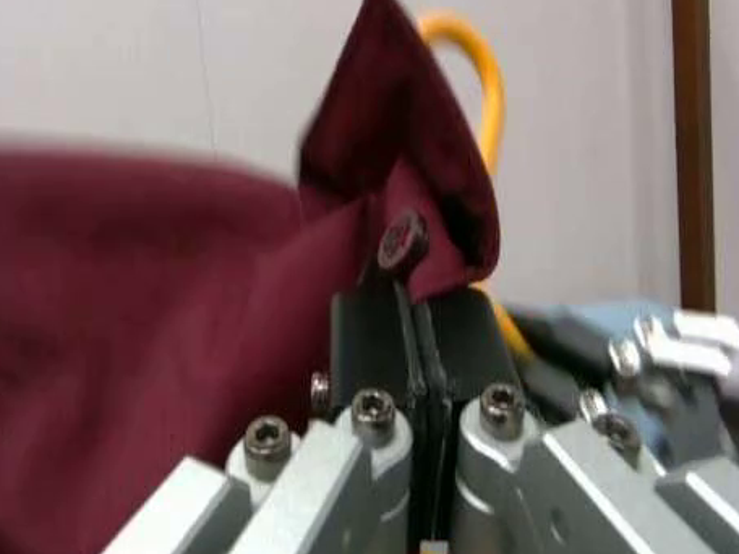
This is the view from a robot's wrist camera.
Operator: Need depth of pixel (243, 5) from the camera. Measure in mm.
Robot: 724 millimetres.
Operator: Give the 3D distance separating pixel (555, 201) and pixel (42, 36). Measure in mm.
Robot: Roughly 781 millimetres.
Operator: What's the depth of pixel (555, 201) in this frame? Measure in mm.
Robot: 895 millimetres, roughly.
